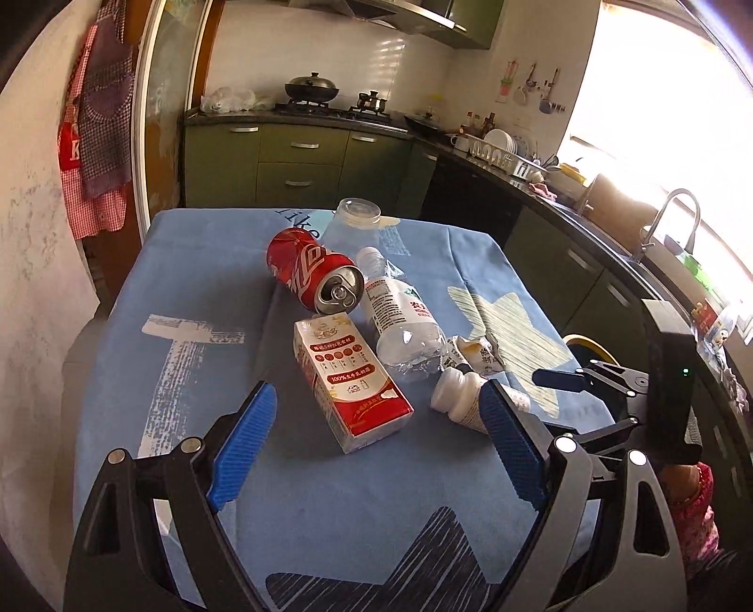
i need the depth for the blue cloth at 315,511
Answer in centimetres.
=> 15.9 centimetres
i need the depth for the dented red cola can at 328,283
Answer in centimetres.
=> 25.0 centimetres
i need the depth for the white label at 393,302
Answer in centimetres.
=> 25.2 centimetres
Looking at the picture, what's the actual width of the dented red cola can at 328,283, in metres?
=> 0.049 metres
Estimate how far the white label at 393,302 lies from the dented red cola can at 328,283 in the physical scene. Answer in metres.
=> 0.059 metres
